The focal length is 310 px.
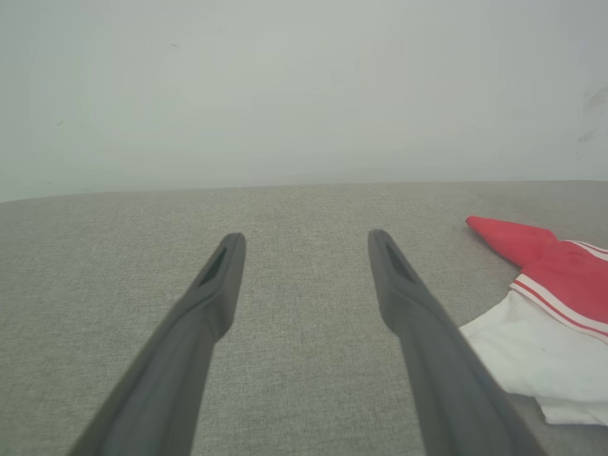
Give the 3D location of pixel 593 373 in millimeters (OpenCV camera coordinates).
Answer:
(169, 86, 167)

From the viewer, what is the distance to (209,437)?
0.181 metres

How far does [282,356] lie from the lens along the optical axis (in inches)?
8.60

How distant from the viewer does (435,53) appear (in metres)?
0.513

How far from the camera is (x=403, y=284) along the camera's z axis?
80 millimetres

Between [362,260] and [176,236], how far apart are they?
0.192 meters

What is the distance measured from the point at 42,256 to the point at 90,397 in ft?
0.581

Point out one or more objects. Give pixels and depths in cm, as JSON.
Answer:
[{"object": "garment", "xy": [601, 316], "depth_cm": 20.5}]

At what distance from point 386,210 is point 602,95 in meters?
0.630

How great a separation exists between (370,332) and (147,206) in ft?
1.004

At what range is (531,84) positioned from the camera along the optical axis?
0.563 meters

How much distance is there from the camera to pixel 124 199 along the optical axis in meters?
0.410

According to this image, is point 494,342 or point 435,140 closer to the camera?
point 494,342

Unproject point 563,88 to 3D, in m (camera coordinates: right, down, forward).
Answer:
(0.524, -0.282, 0.575)

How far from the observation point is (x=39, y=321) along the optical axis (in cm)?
24.2

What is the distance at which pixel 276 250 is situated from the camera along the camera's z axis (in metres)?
0.309

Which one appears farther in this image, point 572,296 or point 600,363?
point 572,296

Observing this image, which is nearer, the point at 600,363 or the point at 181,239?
the point at 600,363
